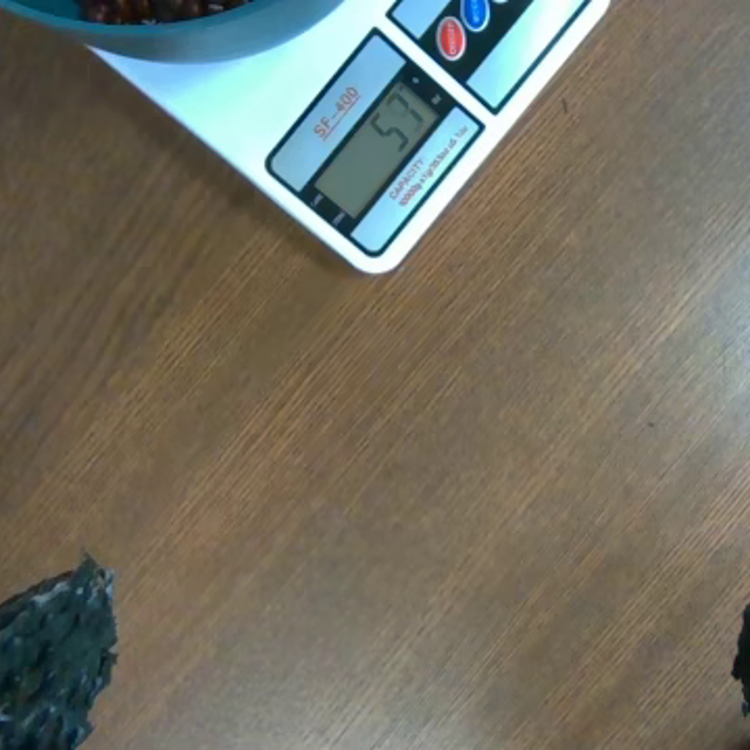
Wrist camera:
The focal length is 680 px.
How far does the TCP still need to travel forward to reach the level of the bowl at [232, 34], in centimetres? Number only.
15.2
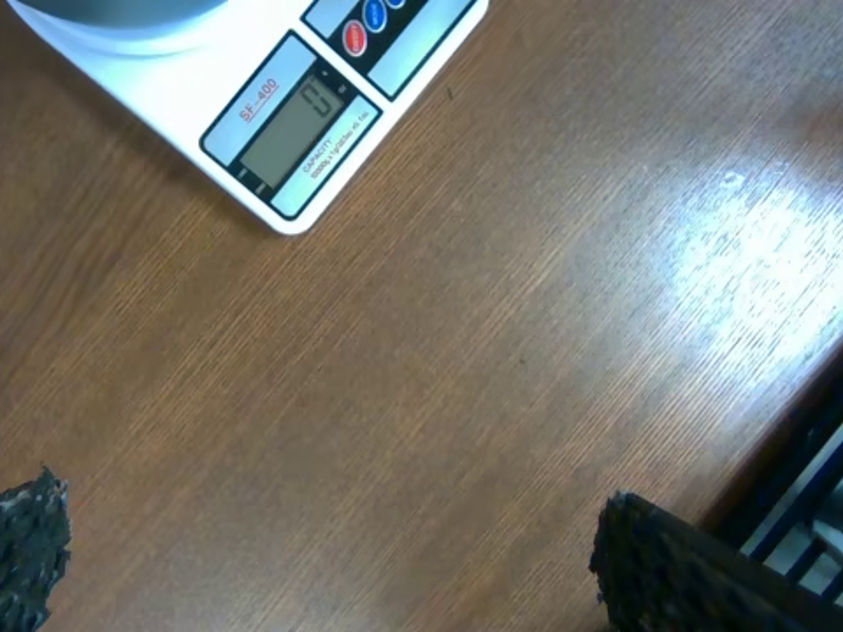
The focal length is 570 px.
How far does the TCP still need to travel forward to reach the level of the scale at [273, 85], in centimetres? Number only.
20.6
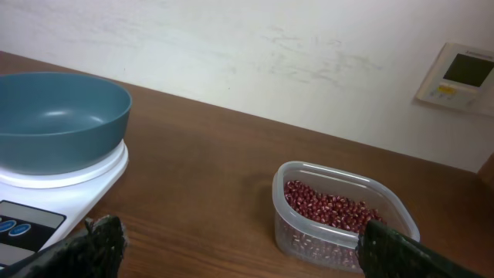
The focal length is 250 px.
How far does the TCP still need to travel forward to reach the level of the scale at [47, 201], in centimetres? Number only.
13.5
